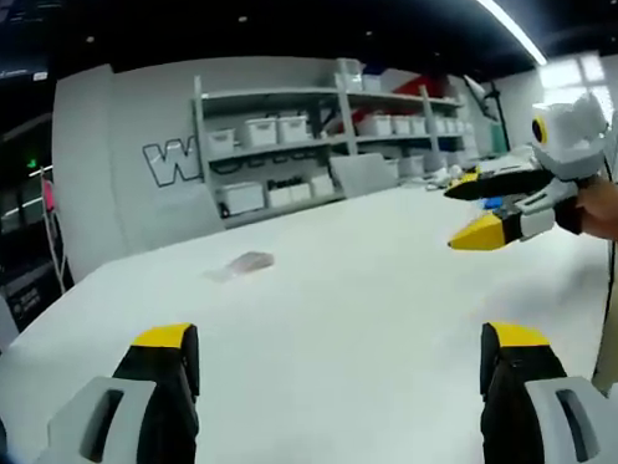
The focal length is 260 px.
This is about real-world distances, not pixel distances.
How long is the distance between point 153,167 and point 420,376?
2952 mm

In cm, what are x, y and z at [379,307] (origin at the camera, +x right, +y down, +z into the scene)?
(7.4, 8.2, 26.6)

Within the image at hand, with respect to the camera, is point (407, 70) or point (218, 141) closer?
point (218, 141)

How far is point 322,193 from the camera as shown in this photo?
294.3 cm

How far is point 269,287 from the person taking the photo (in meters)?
0.390

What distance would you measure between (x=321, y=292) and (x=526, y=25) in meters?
4.890

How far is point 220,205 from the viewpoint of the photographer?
8.574 feet

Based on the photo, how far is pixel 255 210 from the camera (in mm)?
2547

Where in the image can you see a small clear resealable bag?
(244,266)

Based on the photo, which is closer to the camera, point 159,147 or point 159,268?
point 159,268

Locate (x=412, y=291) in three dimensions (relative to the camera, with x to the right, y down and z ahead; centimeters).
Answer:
(11.7, 7.0, 28.1)

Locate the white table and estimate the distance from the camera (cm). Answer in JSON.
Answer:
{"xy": [346, 325], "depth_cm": 24.7}

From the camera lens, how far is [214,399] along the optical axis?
6.51 inches

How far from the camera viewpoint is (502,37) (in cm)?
250.1

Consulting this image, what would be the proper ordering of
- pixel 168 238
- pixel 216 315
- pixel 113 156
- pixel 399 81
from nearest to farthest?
pixel 216 315
pixel 168 238
pixel 113 156
pixel 399 81

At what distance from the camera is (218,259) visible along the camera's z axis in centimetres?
63.1

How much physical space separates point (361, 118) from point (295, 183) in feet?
4.314

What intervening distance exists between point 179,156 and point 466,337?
9.725ft

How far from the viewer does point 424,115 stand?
355.4 cm
